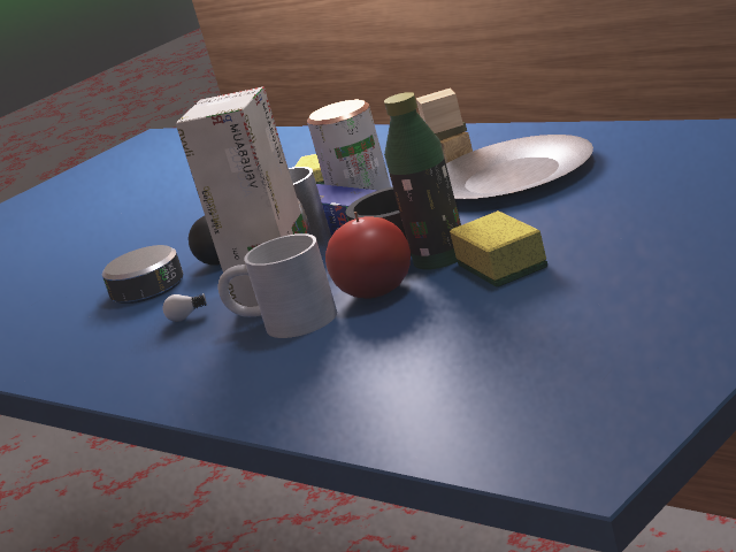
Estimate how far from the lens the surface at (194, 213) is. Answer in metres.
~1.80 m
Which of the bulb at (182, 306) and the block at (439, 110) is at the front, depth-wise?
The bulb
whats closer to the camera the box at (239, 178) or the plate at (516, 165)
The box
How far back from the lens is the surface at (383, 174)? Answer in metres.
~1.65 m
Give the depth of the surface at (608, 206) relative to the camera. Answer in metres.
~1.44 m
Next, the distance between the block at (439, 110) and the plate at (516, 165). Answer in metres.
~0.11 m
